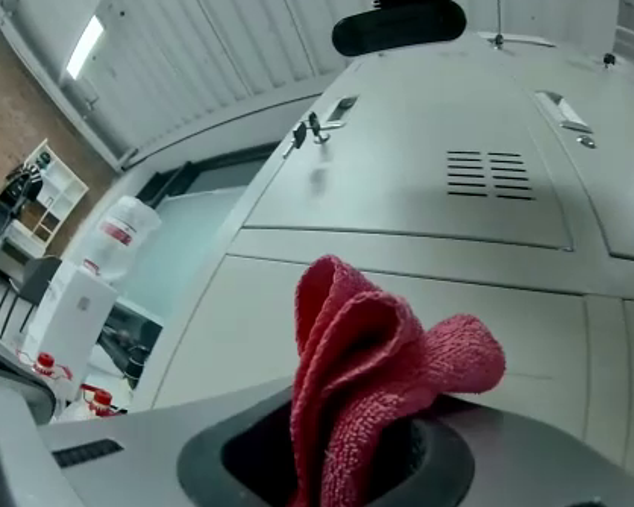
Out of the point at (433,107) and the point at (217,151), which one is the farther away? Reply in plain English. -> As for the point at (433,107) and the point at (217,151), the farther away is the point at (217,151).
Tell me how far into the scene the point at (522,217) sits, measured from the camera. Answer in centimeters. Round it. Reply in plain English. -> Looking through the camera, the point at (522,217) is about 12 centimetres away.
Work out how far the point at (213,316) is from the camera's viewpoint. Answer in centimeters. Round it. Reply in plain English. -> Seen from the camera, the point at (213,316) lies at a depth of 16 centimetres.
